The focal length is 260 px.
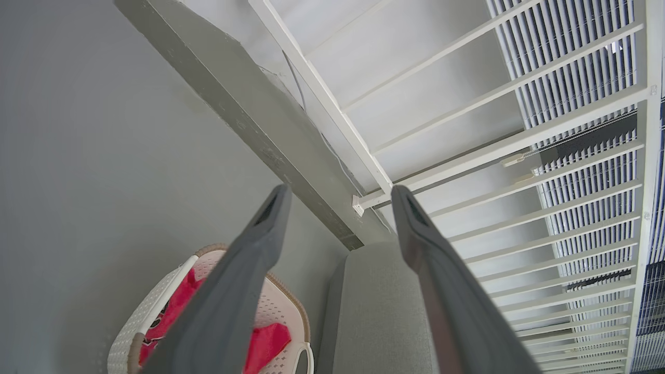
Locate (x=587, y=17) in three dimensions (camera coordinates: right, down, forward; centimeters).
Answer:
(64.5, -40.8, 58.8)

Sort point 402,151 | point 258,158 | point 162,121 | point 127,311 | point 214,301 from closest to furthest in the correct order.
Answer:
point 214,301 < point 127,311 < point 162,121 < point 258,158 < point 402,151

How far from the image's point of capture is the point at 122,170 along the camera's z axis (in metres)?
0.450

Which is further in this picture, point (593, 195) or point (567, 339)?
point (567, 339)

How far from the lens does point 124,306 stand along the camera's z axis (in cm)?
37.4

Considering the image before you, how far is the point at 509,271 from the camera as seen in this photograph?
4.047ft

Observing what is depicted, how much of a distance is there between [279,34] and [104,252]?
2.074ft

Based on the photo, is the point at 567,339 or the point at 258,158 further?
the point at 567,339

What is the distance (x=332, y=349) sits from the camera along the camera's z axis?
585 millimetres

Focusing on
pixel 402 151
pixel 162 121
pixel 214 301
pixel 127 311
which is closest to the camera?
pixel 214 301

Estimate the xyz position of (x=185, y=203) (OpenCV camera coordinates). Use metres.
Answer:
(-0.306, 0.052, 0.527)

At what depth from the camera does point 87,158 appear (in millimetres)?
408

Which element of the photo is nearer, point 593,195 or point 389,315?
point 389,315

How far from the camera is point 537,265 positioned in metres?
1.170

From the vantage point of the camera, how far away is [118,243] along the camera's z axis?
0.402m

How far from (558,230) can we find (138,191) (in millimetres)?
1471

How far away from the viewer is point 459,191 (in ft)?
3.774

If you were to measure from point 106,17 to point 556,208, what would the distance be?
4.976 ft

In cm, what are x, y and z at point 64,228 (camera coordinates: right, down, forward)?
(-39.1, 7.3, 35.1)

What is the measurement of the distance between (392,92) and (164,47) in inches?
29.29

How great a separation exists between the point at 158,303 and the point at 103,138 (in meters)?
0.335

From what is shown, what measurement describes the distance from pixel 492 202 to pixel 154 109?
1224 millimetres

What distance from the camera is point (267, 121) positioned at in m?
0.765
